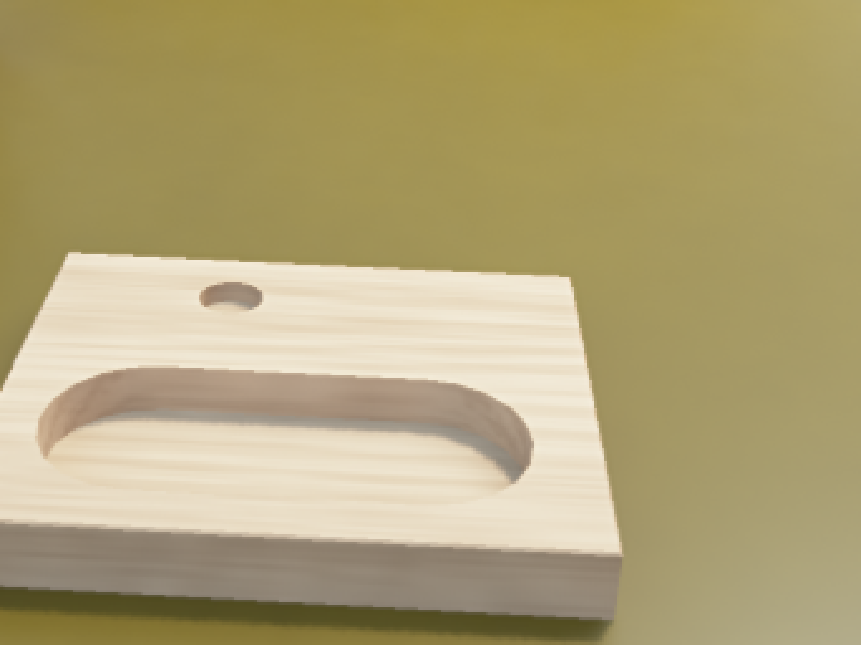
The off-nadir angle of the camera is 60°.
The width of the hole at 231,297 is 0.6 inches.
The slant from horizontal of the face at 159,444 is 0°.
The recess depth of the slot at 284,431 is 0.4 inches.
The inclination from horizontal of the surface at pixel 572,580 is 90°.
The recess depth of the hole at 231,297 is 0.2 inches.
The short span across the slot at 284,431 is 1.6 inches.
